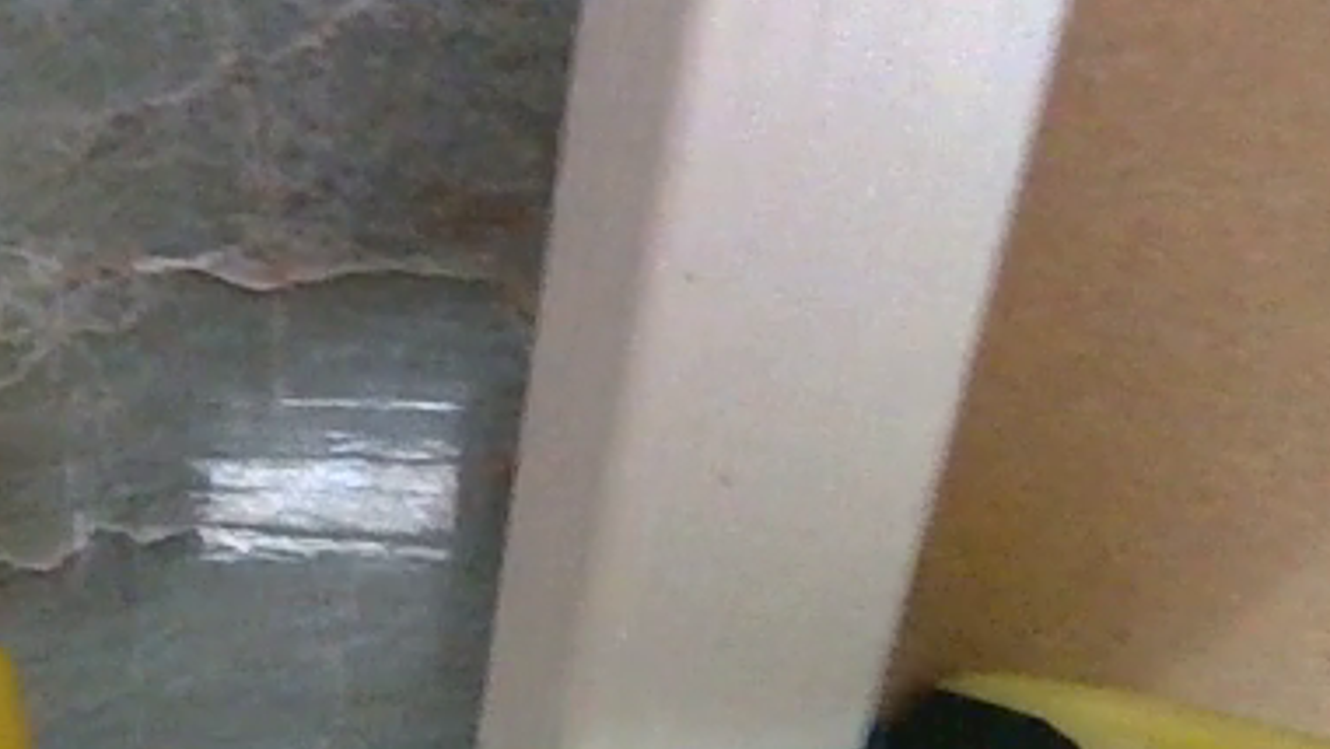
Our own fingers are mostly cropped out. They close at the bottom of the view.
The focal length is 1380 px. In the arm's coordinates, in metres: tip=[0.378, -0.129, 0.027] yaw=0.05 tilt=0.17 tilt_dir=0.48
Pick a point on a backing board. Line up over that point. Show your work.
Backing board: at (1328, 145)
Going straight down, the gripper lands at: (486, 726)
Error right in the picture ≈ 0.063 m
Error up in the picture ≈ 0.034 m
Picture right, in the arm's axes = (cos(yaw), sin(yaw)) = (cos(0.05), sin(0.05)) = (0.999, 0.050)
Picture up, in the arm's axes = (-sin(yaw), cos(yaw)) = (-0.050, 0.999)
Move = error right · picture right + error up · picture up = 0.063 · (0.999, 0.050) + 0.034 · (-0.050, 0.999) = (0.061, 0.037) m
Target = tip + move = (0.378, -0.129) + (0.061, 0.037) = (0.439, -0.092) m
Distance to move = √(0.061² + 0.037²) = 0.071 m
Lined up already (within 0.02 m)? 0.071 ≥ 0.02, so no
